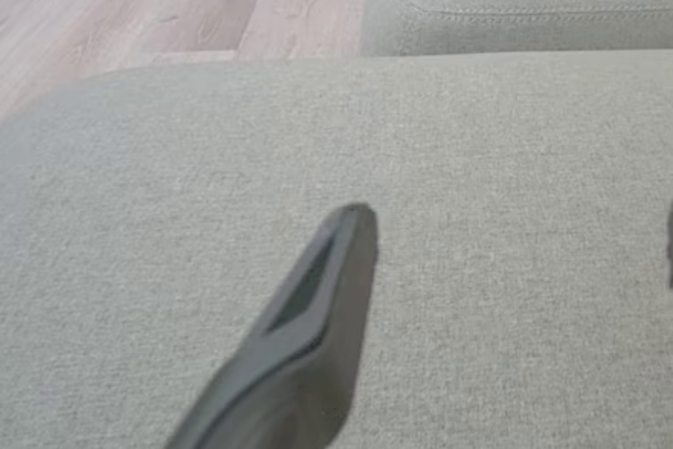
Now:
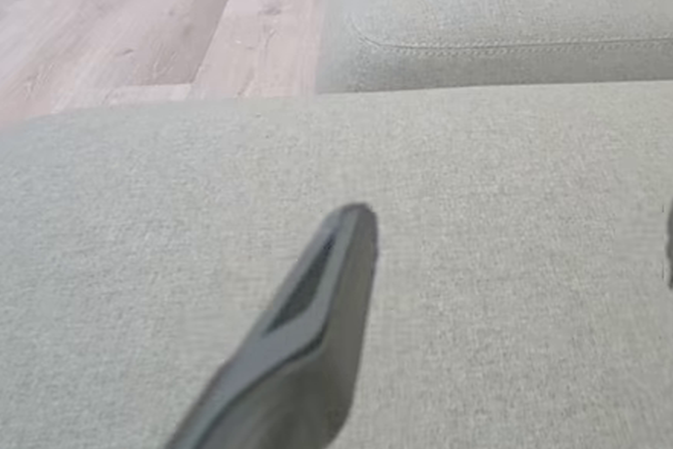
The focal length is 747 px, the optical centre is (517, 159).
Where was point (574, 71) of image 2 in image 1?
[616, 39]
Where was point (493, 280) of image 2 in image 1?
[542, 233]
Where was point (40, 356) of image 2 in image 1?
[116, 294]
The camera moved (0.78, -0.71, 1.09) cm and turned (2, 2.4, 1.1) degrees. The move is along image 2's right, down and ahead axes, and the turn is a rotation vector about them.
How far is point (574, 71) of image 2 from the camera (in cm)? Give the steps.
Match in image 1: (616, 39)
Lens distortion: small
Without the rotation = (616, 39) rotated by (-2, -2.4, -1.1) degrees = (582, 65)
Disparity in x = 582 − 574 = 8 px, too small to triangulate
Estimated depth ≈ 65.7 cm
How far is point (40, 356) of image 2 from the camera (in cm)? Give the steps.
Match in image 1: (116, 294)
Lens distortion: too large to triangulate
Estimated depth ≈ 28.3 cm
